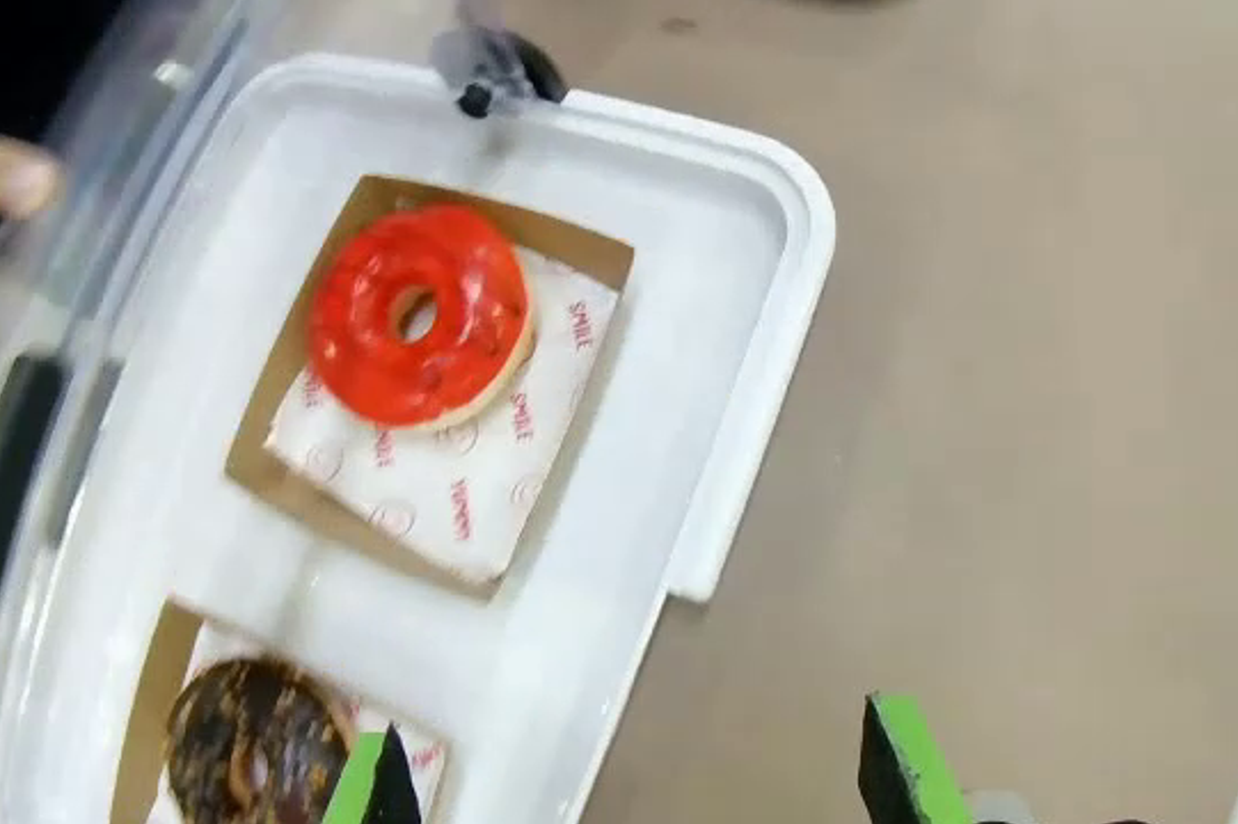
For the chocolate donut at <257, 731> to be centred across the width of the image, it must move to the right.
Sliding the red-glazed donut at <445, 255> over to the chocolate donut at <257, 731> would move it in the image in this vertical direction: down.
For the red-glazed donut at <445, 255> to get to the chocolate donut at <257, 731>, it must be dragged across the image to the left.
